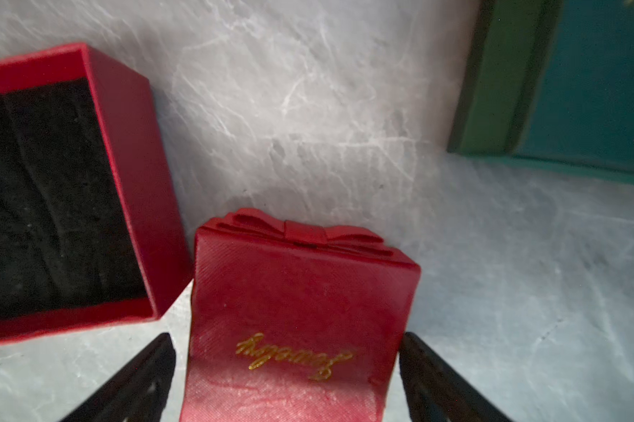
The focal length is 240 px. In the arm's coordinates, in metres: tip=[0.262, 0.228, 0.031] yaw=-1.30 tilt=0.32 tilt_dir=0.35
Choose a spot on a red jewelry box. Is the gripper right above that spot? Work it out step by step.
Red jewelry box: pixel (304, 293)
Where the gripper would land: (287, 345)
Gap right in the picture ≈ 0.006 m
Gap up in the picture ≈ 0.023 m
Picture right, in the arm's axes = (cos(yaw), sin(yaw)) = (cos(-1.30), sin(-1.30)) = (0.267, -0.964)
Picture up, in the arm's axes = (-sin(yaw), cos(yaw)) = (0.964, 0.267)
Move = gap right * picture right + gap up * picture up = 0.006 * (0.267, -0.964) + 0.023 * (0.964, 0.267) = (0.024, 0.000) m
Goal = tip + move = (0.262, 0.228) + (0.024, 0.000) = (0.286, 0.228) m
Length of the move = sqrt(0.024^2 + 0.000^2) = 0.024 m
Lined up (within 0.02 m)? 0.024 >= 0.02, so no
